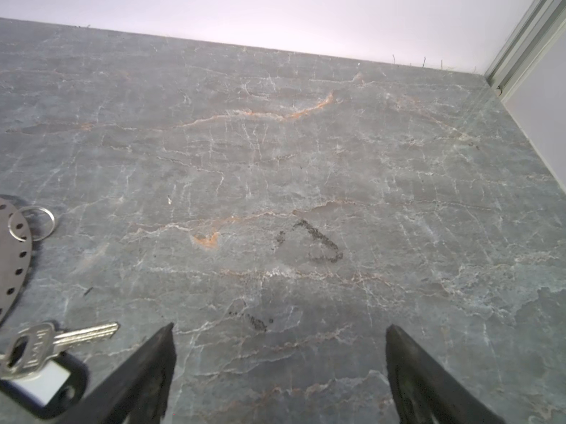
Figure out if the end effector must move up or down in its own image frame to point at the black-headed key at pixel column 41, row 382.
down
How far ahead of your fingertips is the black-headed key at pixel column 41, row 382, counting only the way the gripper faces, in cm?
1.4
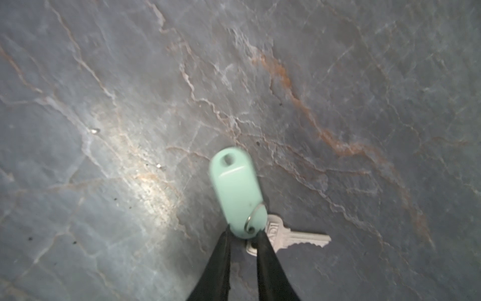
Figure out if the end effector must move up or down in its own image frame to point at the mint-headed key at pixel column 236, row 192.
up
How far ahead of your fingertips is the mint-headed key at pixel column 236, row 192, counting only the way the gripper faces, in cm?
0.6
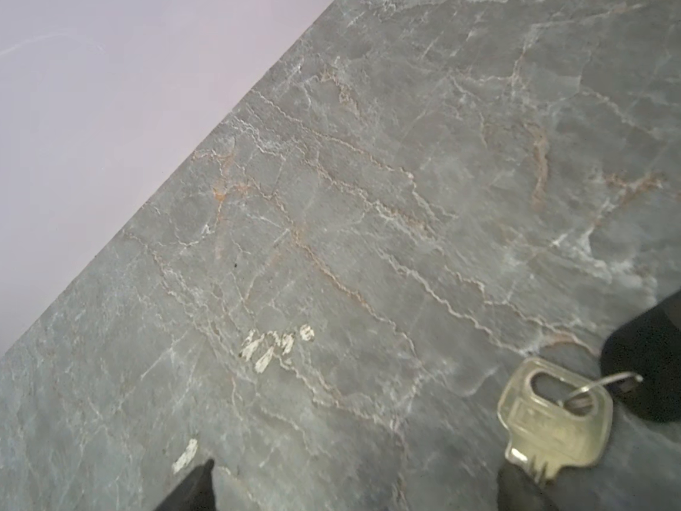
How far ahead of your fingertips is the silver key at pixel column 557, row 417, counting only the way the gripper faces, in cm?
1.1
